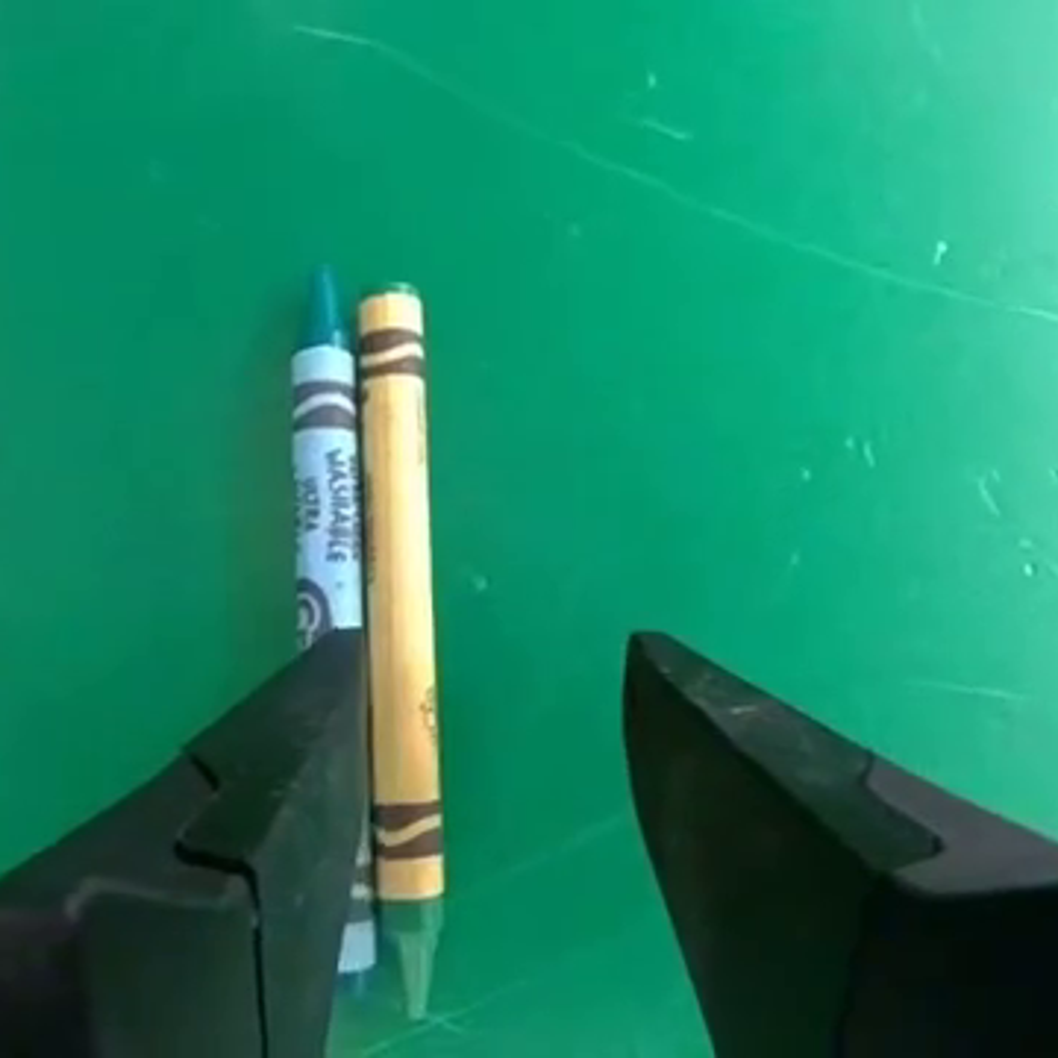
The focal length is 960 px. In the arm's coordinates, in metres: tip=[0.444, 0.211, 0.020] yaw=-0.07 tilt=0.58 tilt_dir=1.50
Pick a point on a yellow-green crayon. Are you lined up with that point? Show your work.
Yellow-green crayon: at (404, 677)
Going straight down, the gripper lands at: (506, 693)
Error right in the image ≈ -0.014 m
Error up in the image ≈ 0.001 m
Image right, in the arm's axes = (cos(yaw), sin(yaw)) = (cos(-0.07), sin(-0.07)) = (0.998, -0.070)
Image up, in the arm's axes = (-sin(yaw), cos(yaw)) = (0.070, 0.998)
Move = error right * image right + error up * image up = -0.014 * (0.998, -0.070) + 0.001 * (0.070, 0.998) = (-0.014, 0.002) m
New position = tip + move = (0.444, 0.211) + (-0.014, 0.002) = (0.430, 0.213) m
Distance to move = sqrt((-0.014)^2 + 0.002^2) = 0.014 m
Lined up (within 0.02 m)? 0.014 < 0.02, so yes
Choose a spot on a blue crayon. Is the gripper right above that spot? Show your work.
Blue crayon: at (324, 415)
Going straight down, the gripper lands at: (506, 693)
Error right in the image ≈ -0.024 m
Error up in the image ≈ 0.034 m
Image right, in the arm's axes = (cos(yaw), sin(yaw)) = (cos(-0.07), sin(-0.07)) = (0.998, -0.070)
Image up, in the arm's axes = (-sin(yaw), cos(yaw)) = (0.070, 0.998)
Move = error right * image right + error up * image up = -0.024 * (0.998, -0.070) + 0.034 * (0.070, 0.998) = (-0.022, 0.036) m
New position = tip + move = (0.444, 0.211) + (-0.022, 0.036) = (0.422, 0.247) m
Distance to move = sqrt((-0.022)^2 + 0.036^2) = 0.042 m
Lined up (within 0.02 m)? 0.042 >= 0.02, so no
